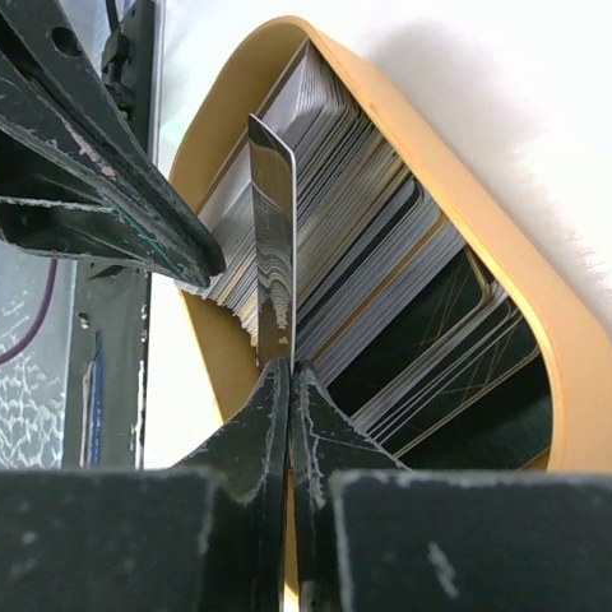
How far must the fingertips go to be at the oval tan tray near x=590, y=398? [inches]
2.9
